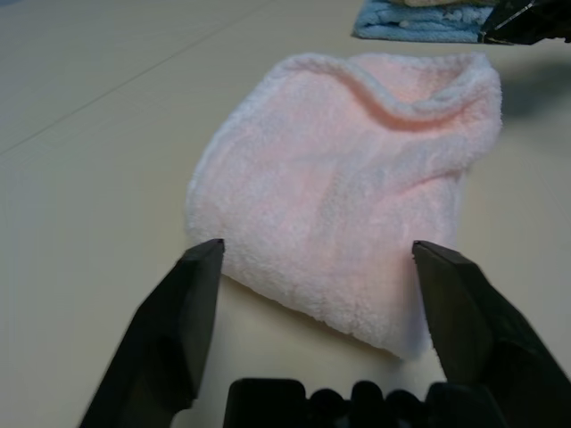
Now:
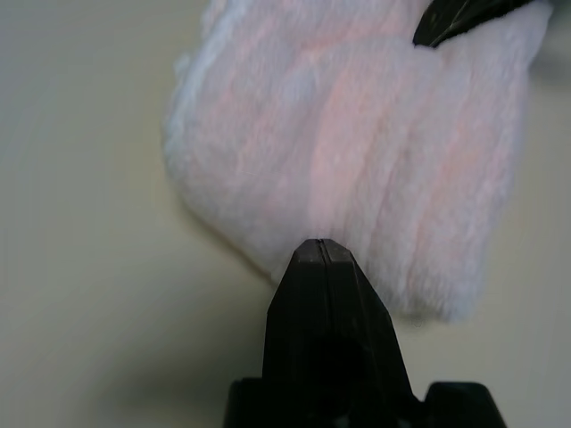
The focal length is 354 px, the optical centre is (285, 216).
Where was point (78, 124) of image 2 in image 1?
[142, 185]
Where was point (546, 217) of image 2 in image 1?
[496, 261]
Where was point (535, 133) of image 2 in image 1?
[490, 201]
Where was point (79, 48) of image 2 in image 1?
[147, 133]
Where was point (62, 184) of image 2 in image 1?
[127, 227]
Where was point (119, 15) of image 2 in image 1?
[178, 111]
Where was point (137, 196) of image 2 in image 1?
[184, 237]
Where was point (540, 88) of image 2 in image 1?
[494, 170]
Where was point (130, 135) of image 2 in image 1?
[181, 194]
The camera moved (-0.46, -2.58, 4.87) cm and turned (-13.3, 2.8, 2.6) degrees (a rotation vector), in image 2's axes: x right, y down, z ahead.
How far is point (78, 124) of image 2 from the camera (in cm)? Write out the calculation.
In image 1: (142, 185)
Lens distortion: small
With the camera's turn undone = (142, 185) rotated by (13.3, -2.8, -2.6) degrees = (111, 105)
Disparity in x = 111 - 78 = 33 px
Pixels from centre = 111 - 285 = -174 px
Depth = (focal length * move right - pixels from centre * move ahead) / disparity = (354 * (-0.46) - (-174) * 4.87) / 33 = (-162.84 - (-847.38)) / 33 = 684.54 / 33 = 20.7 cm
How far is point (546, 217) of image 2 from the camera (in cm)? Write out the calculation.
In image 1: (496, 261)
Lens distortion: small
With the camera's turn undone = (496, 261) rotated by (13.3, -2.8, -2.6) degrees = (473, 169)
Disparity in x = 473 - 546 = -73 px
Pixels from centre = 473 - 285 = 188 px
Depth = (focal length * move right - pixels from centre * move ahead) / disparity = (354 * (-0.46) - 188 * 4.87) / (-73) = (-162.84 - 915.56) / (-73) = -1078.4 / (-73) = 14.8 cm
